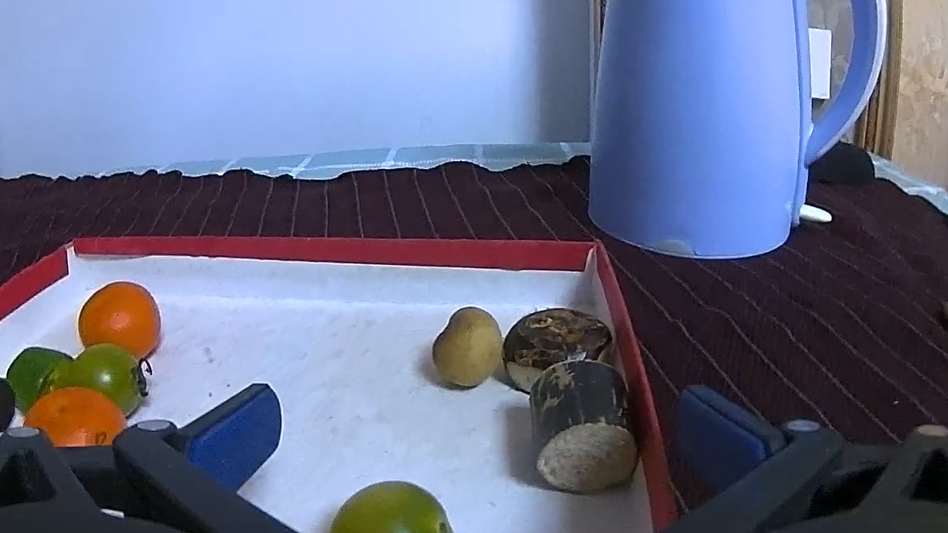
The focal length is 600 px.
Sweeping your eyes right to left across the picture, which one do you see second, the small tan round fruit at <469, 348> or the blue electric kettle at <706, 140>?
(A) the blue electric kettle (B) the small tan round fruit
(B)
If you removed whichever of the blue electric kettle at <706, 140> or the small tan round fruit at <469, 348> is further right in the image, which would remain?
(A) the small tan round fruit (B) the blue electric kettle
(A)
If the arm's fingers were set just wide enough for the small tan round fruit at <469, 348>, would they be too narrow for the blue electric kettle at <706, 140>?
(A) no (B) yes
(B)
